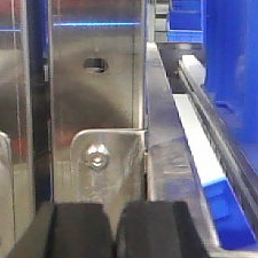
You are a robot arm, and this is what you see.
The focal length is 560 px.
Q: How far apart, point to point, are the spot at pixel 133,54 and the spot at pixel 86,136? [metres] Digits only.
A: 0.050
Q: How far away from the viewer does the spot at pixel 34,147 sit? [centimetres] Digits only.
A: 29.8
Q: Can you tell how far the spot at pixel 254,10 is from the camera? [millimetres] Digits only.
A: 347
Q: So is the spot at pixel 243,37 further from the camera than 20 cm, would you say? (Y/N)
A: Y
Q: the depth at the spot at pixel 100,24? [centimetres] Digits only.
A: 27.9
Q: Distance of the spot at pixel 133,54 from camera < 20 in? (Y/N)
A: Y
